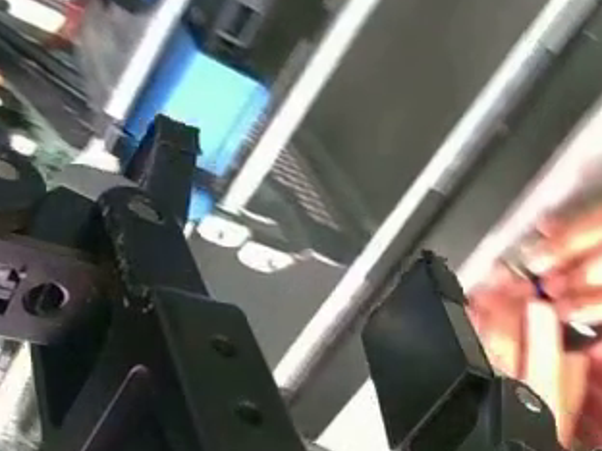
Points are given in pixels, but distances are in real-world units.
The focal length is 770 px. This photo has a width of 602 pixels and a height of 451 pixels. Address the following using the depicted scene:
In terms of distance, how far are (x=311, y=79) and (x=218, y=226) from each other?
0.04 meters

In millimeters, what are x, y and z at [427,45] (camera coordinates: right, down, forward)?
(41, -58, 256)

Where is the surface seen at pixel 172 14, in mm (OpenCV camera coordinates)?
(-31, -50, 182)

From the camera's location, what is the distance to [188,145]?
14.1 centimetres

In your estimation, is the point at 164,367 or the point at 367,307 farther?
the point at 367,307

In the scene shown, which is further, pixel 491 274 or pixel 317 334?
pixel 491 274

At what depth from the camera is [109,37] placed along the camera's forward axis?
0.22 m

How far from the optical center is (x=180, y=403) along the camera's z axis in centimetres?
7.6

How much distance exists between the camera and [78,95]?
0.25 meters

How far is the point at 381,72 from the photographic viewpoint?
277mm

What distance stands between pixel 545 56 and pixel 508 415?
11.5cm

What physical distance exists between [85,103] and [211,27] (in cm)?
9.0

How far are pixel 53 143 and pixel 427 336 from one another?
0.776ft

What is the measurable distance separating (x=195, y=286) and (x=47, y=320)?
0.069ft

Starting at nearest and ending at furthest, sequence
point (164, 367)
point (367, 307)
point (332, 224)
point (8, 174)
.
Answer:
point (164, 367), point (8, 174), point (367, 307), point (332, 224)

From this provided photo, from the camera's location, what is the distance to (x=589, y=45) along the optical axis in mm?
192

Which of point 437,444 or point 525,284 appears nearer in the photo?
point 437,444

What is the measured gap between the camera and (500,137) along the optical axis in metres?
0.20

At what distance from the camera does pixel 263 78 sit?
19.1 centimetres

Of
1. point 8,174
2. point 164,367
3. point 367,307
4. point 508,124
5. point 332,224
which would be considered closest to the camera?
point 164,367

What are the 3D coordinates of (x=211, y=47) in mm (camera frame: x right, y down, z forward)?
(-22, -42, 183)

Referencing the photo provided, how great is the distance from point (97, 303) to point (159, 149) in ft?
0.13

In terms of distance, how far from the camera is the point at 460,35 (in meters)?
0.24
